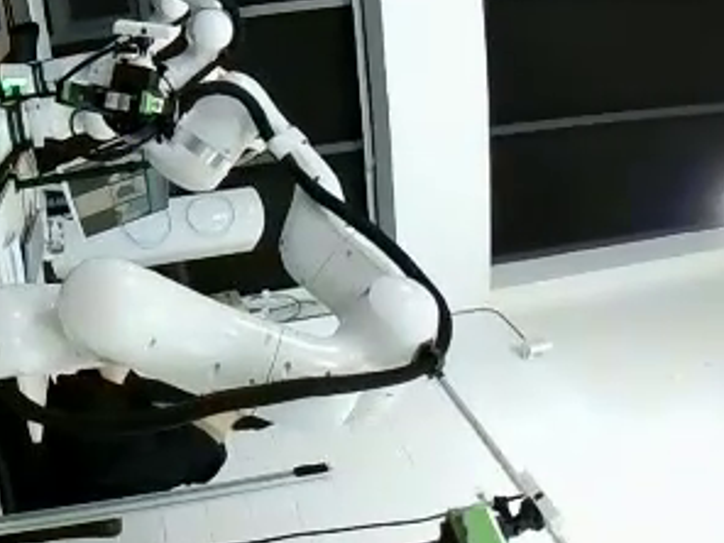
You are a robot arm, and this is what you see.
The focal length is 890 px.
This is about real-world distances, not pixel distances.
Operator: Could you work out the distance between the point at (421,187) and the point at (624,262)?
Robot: 175.7 centimetres
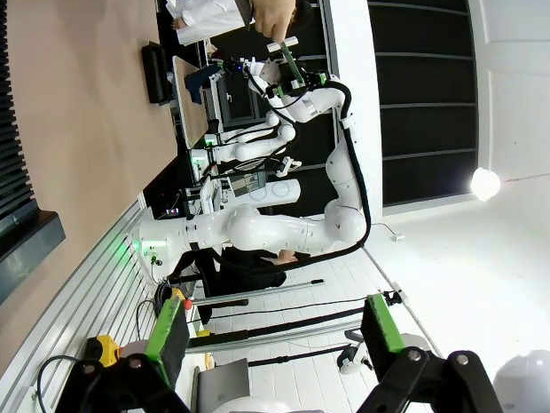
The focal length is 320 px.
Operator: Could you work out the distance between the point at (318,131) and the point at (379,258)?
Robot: 224.3 centimetres
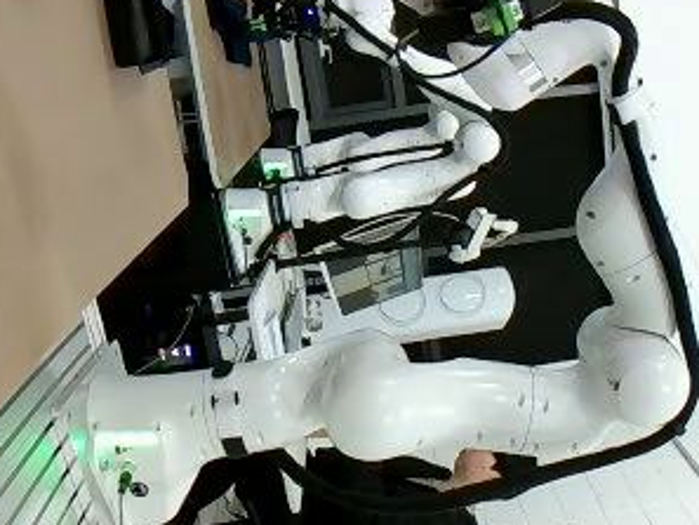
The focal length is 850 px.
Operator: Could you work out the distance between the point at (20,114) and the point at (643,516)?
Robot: 409.7 centimetres
